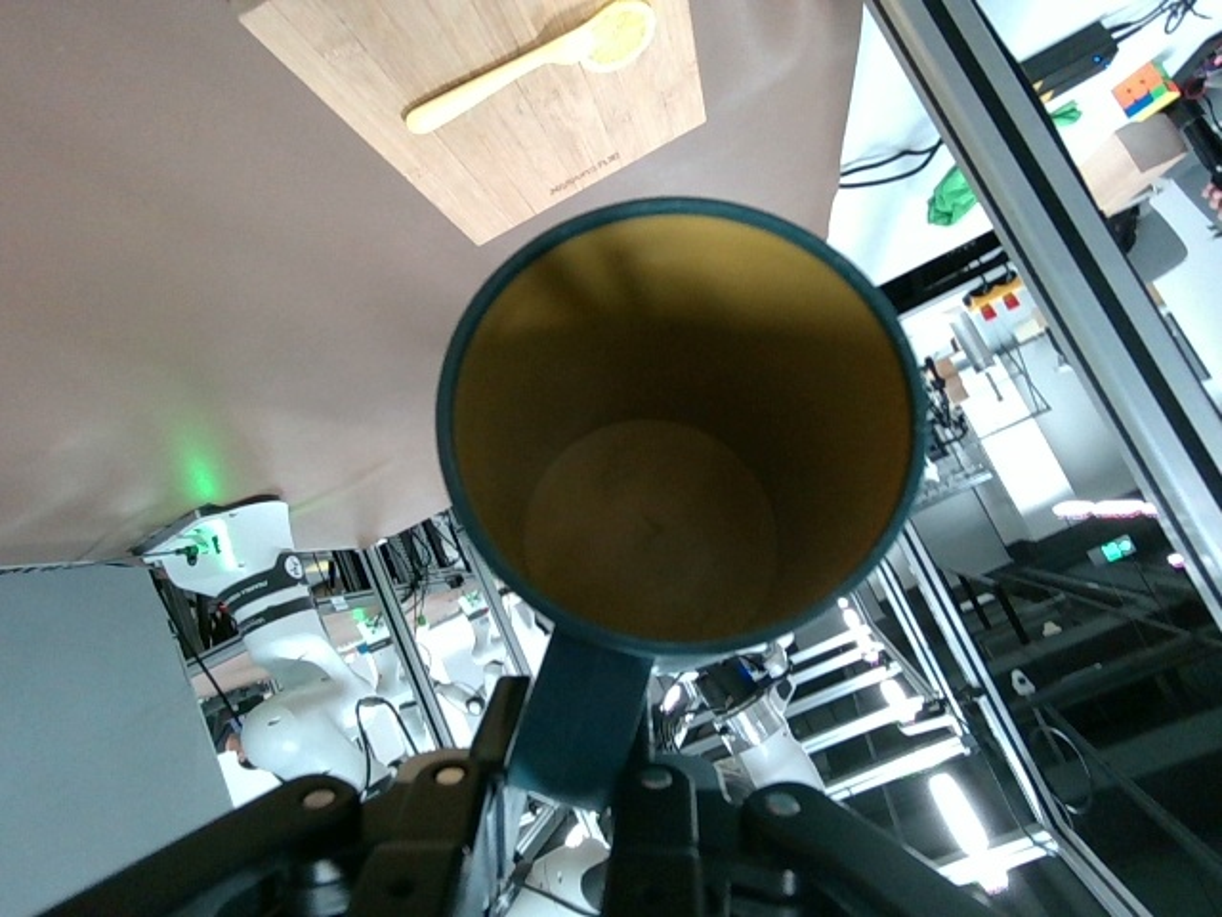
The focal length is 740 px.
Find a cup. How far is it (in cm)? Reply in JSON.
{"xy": [678, 402], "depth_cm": 18.1}
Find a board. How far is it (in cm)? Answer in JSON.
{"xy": [520, 144], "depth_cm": 58.1}
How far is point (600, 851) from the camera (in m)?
0.99
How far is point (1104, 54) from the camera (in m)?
0.90
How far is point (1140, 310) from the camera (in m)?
0.43
